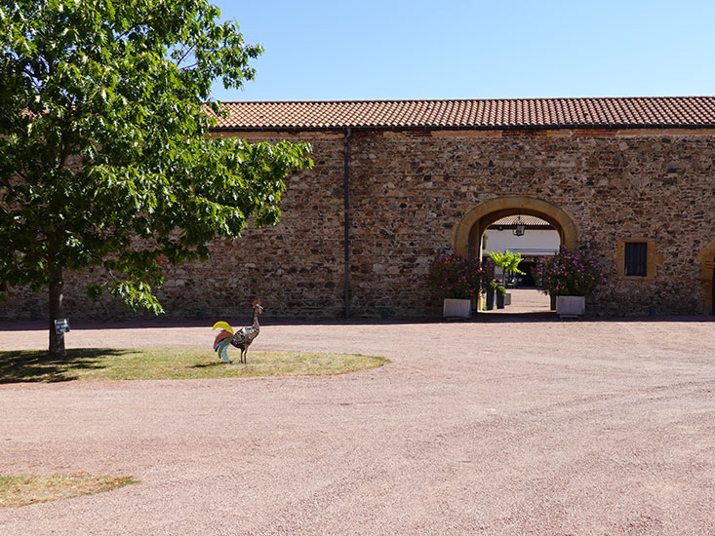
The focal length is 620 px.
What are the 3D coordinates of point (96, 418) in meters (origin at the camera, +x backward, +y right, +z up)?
(-6.02, -2.36, -1.38)

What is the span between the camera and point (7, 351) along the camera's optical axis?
10.7 m

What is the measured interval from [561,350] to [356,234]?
25.5ft

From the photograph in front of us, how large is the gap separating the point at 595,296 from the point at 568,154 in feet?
12.4

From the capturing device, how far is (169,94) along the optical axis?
28.0 ft

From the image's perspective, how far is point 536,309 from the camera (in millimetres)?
19321

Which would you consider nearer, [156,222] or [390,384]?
[390,384]

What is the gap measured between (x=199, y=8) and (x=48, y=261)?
4139 millimetres

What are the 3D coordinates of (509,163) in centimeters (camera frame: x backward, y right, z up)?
(-1576, 399, 274)

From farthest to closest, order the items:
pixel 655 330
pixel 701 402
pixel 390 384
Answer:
pixel 655 330 → pixel 390 384 → pixel 701 402

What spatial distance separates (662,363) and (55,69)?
881 cm

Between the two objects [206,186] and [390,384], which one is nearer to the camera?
[390,384]

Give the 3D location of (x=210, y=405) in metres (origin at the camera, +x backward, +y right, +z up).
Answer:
(-6.41, -1.44, -1.38)

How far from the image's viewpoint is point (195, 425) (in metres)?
5.67

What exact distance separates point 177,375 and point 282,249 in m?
8.81

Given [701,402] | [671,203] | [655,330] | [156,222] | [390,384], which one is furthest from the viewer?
[671,203]

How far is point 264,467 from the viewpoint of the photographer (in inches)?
174

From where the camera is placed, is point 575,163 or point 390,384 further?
point 575,163

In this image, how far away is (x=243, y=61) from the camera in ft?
31.7

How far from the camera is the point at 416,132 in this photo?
16.0 metres

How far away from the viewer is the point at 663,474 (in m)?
3.91

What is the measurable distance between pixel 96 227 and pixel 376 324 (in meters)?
7.28

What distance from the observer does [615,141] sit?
1523 centimetres
